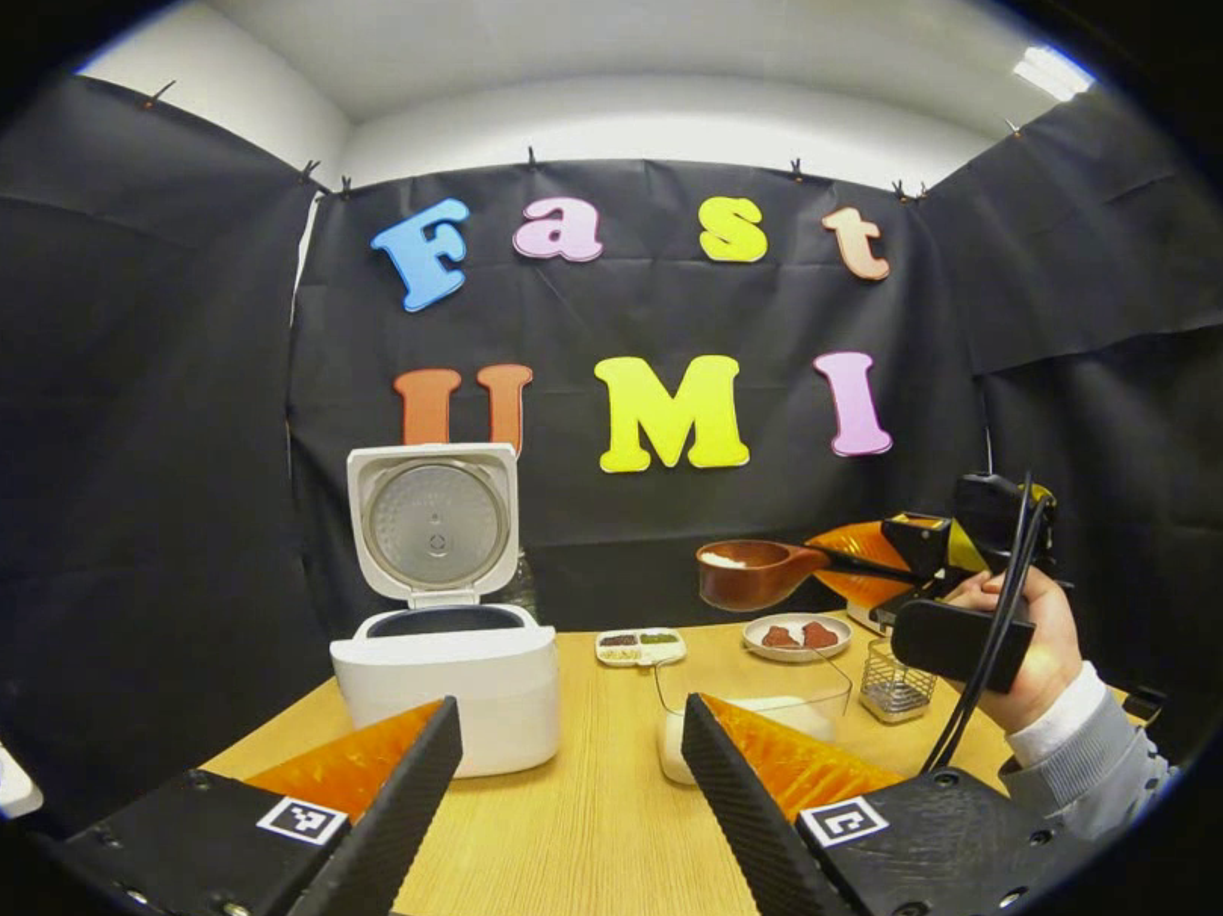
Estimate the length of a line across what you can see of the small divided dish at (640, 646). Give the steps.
Real span ≈ 15.6 cm
Edges: (594, 648), (687, 648)
Span in the image = 687 - 594 = 93 px
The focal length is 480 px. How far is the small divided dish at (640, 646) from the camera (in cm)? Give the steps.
Distance from the camera = focal length · real span / span in the image = 480 · 15.6 / 93 = 80.5 cm
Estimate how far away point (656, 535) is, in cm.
102.7
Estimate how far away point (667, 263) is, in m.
1.04
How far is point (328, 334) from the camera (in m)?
0.98
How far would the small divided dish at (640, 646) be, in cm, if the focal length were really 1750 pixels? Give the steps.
Distance from the camera = focal length · real span / span in the image = 1750 · 15.6 / 93 = 293.5 cm
